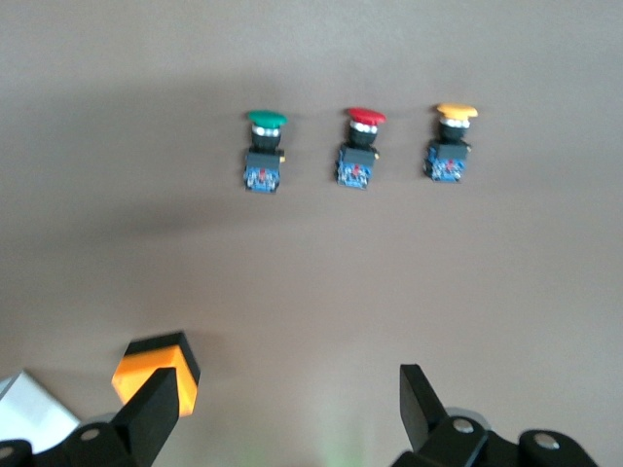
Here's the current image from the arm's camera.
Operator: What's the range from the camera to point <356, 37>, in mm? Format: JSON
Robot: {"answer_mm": 361}
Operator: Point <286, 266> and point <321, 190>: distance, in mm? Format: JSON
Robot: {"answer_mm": 104}
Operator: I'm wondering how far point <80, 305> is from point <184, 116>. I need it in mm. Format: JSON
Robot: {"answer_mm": 266}
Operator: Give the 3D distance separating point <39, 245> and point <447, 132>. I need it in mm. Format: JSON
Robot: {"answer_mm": 458}
